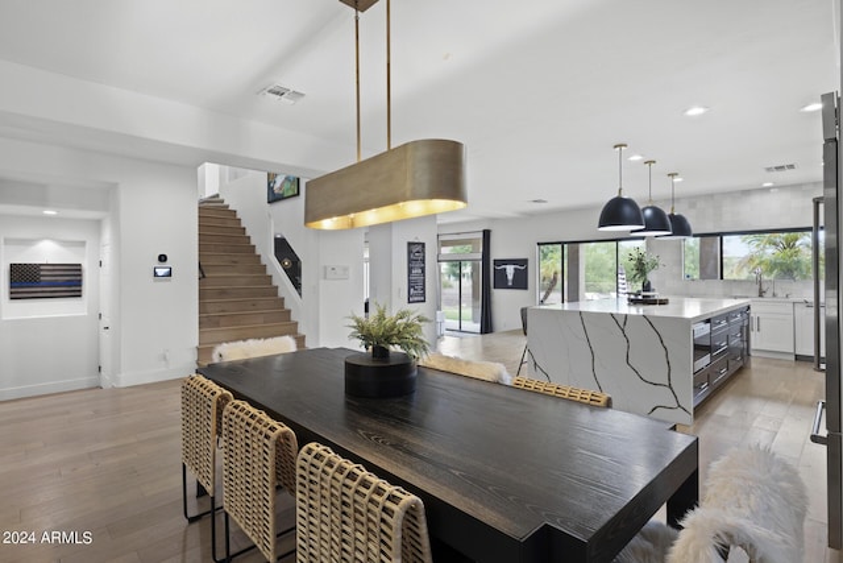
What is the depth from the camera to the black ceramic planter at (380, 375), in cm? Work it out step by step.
Edges: (344, 375), (417, 375)
Real span across the view ≈ 34.0 cm
Span in pixels = 417 - 344 = 73 px
Focal length ≈ 430 px
Distance from the camera = focal length * real span / span in pixels = 430 * 34.0 / 73 = 200.3 cm
